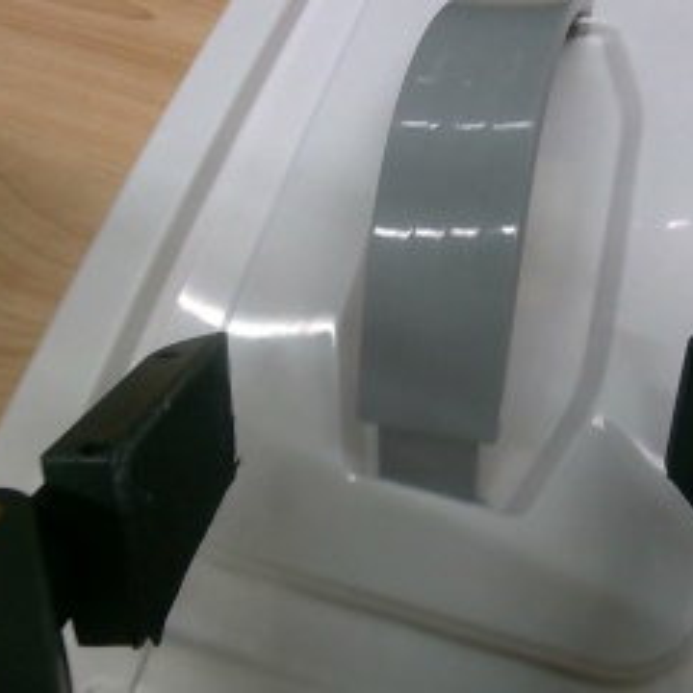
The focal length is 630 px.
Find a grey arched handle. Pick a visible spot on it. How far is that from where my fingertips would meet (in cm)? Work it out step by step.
Where the fingertips would meet: at (438, 382), depth ≈ 11.2 cm
Grey arched handle: at (443, 258), depth ≈ 9.8 cm
Ahead = object depth - fingertip depth = 9.8 - 11.2 = -1.4 cm
Right of the fingertips ≈ 0.0 cm
Down from the fingertips ≈ -2.0 cm
Total distance = √(ahead² + right² + down²) = √((-1.4)² + 0.0² + (-2.0)²) = 2.4 cm
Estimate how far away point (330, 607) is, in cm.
11.2
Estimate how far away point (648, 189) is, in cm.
13.9
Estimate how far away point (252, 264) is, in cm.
14.1
